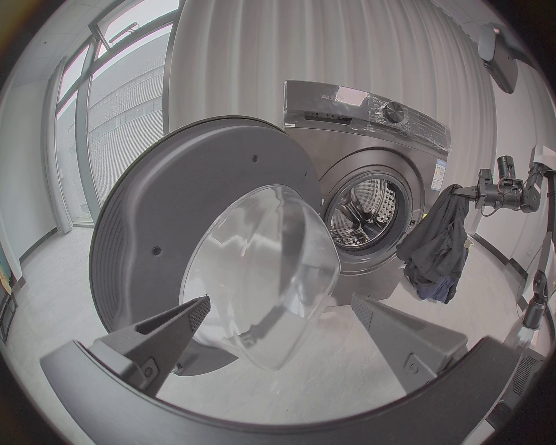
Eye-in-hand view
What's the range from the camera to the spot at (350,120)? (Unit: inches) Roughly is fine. 12 in
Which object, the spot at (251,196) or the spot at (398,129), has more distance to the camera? The spot at (398,129)
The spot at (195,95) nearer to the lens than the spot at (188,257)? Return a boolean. False
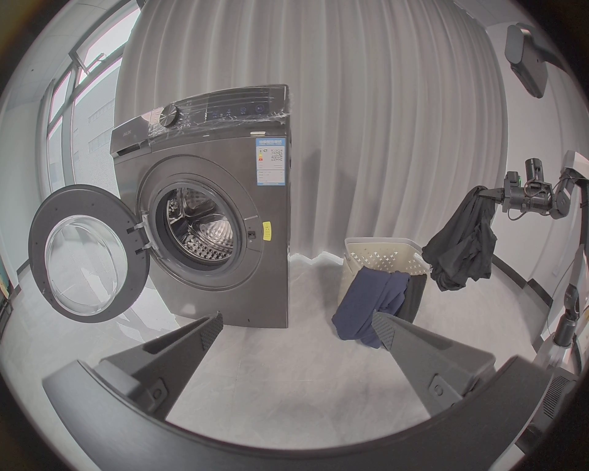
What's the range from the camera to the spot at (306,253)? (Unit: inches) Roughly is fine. 44 in
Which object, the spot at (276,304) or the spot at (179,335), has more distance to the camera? The spot at (276,304)
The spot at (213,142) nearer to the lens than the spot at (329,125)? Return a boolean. True
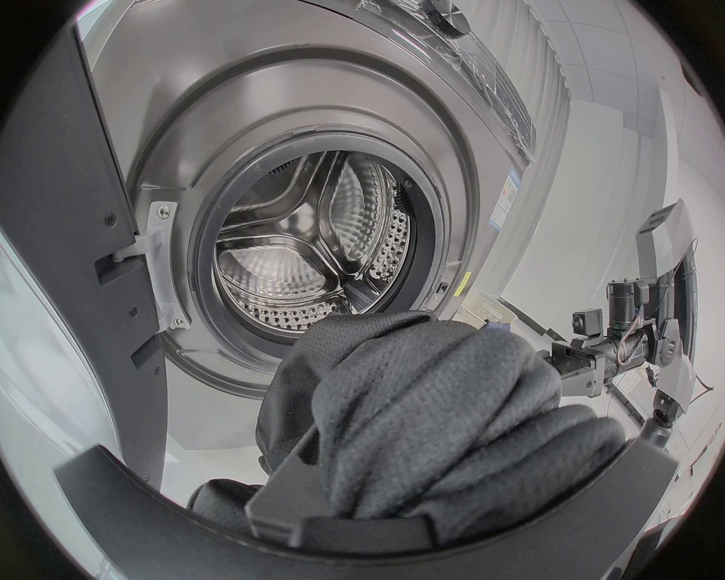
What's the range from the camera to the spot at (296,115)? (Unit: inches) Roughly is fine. 5 in
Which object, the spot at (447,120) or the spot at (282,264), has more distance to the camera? The spot at (282,264)
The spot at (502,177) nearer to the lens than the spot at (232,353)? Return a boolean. False
